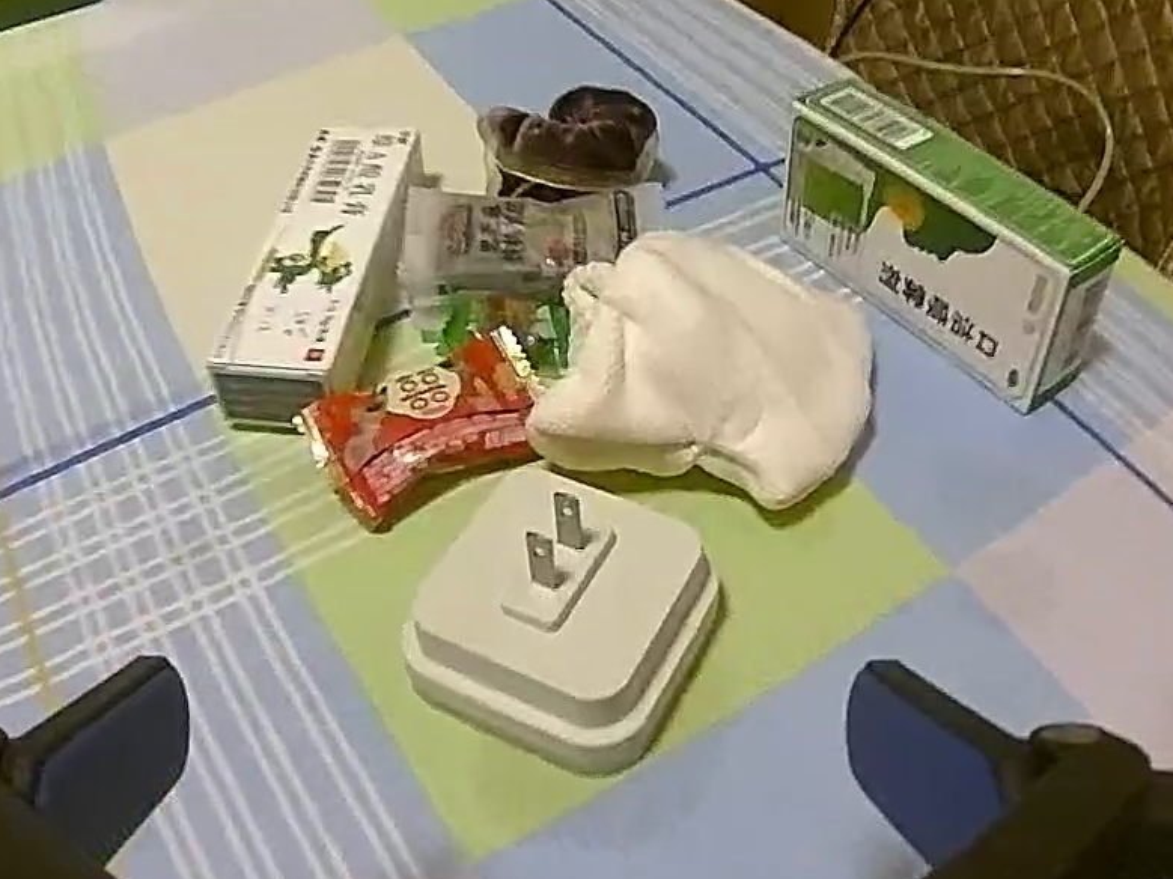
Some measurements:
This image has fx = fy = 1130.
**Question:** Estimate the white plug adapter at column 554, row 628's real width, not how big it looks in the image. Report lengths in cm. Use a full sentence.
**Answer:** To fit around the white plug adapter at column 554, row 628, the fingers should spread 6 centimeters.

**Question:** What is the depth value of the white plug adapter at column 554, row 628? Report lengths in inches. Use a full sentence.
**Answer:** The white plug adapter at column 554, row 628 appears at a camera distance of 10 inches.

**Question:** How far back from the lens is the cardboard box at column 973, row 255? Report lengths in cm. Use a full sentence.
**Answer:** The depth of the cardboard box at column 973, row 255 is 32 centimeters.

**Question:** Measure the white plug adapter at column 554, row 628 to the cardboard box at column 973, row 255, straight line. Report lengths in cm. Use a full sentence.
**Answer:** The white plug adapter at column 554, row 628 and the cardboard box at column 973, row 255 sit about 17 centimeters from each other.

